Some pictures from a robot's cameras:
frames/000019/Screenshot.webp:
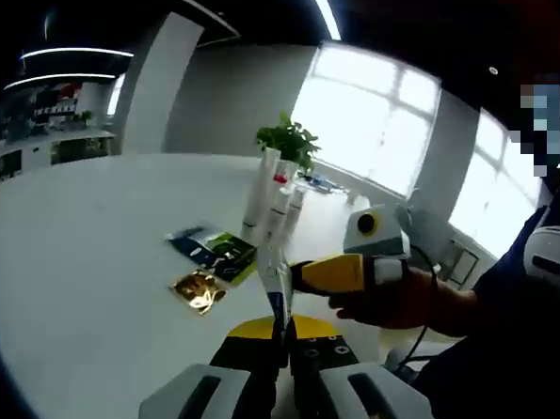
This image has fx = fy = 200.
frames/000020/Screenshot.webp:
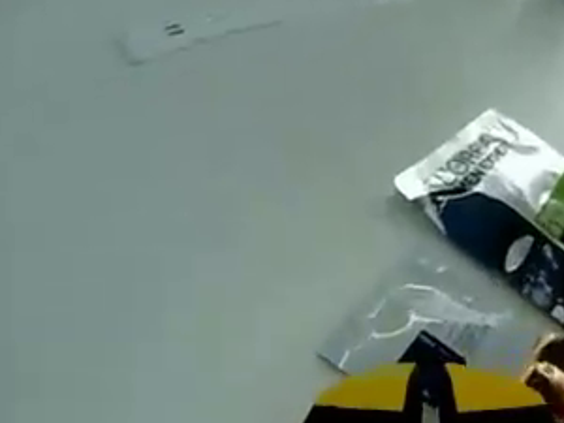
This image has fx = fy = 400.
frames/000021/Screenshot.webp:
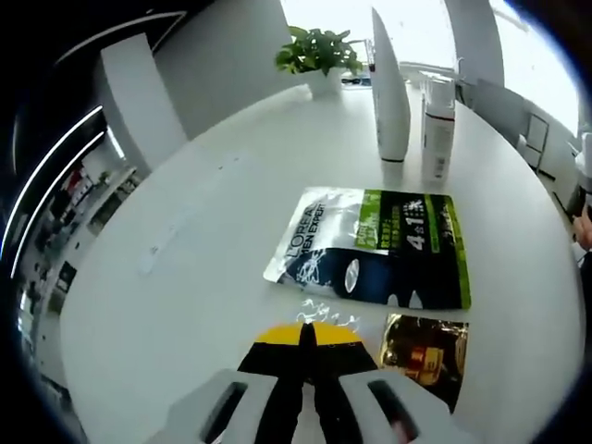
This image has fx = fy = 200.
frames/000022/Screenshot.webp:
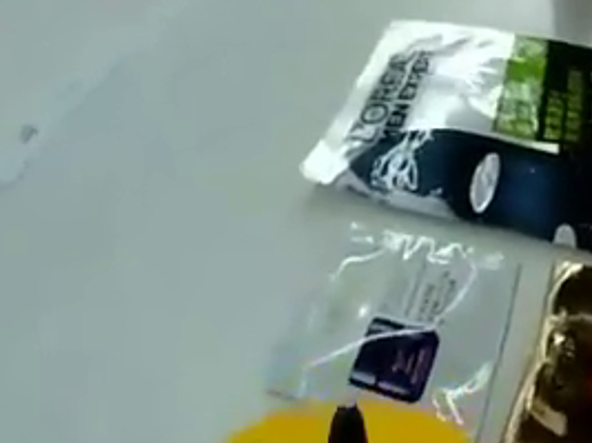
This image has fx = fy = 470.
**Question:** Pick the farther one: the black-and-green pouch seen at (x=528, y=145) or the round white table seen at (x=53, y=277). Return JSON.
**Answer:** {"answer": "round white table"}

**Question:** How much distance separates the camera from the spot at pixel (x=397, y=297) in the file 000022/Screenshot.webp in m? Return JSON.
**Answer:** {"answer_m": 0.14}

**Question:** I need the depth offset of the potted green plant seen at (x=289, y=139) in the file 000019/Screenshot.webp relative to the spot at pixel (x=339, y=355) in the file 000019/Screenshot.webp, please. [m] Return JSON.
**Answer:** {"answer_m": 0.94}

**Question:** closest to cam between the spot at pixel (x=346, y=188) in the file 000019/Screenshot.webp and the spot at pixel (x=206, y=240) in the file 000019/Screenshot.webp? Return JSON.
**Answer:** {"answer": "spot at pixel (x=206, y=240) in the file 000019/Screenshot.webp"}

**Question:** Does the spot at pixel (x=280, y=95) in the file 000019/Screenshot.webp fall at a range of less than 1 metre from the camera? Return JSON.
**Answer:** {"answer": false}

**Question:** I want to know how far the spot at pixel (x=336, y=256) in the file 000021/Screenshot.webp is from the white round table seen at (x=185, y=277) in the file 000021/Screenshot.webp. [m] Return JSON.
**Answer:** {"answer_m": 0.16}

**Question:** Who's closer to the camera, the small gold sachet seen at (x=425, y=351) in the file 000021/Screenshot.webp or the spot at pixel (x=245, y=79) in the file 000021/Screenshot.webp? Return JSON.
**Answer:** {"answer": "small gold sachet seen at (x=425, y=351) in the file 000021/Screenshot.webp"}

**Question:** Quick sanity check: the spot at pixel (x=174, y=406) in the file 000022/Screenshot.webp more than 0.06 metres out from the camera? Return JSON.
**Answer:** {"answer": true}

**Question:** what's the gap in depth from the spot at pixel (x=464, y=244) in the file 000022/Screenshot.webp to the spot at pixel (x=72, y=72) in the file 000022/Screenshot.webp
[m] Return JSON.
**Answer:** {"answer_m": 0.15}

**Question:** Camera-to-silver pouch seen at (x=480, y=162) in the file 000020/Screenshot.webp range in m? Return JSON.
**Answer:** {"answer_m": 0.19}

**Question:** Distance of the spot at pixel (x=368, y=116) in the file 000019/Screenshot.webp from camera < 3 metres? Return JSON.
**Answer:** {"answer": true}

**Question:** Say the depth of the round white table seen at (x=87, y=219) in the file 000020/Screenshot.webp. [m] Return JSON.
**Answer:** {"answer_m": 0.16}

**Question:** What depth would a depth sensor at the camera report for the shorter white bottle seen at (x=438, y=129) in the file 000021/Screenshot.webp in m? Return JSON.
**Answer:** {"answer_m": 0.13}

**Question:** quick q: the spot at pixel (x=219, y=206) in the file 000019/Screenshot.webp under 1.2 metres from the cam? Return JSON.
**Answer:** {"answer": true}

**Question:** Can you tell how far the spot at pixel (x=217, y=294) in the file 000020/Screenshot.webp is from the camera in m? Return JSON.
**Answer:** {"answer_m": 0.15}

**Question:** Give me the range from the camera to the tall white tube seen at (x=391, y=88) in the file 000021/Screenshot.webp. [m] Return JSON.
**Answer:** {"answer_m": 0.12}

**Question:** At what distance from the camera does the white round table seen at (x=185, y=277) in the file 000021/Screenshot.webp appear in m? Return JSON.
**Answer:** {"answer_m": 0.17}

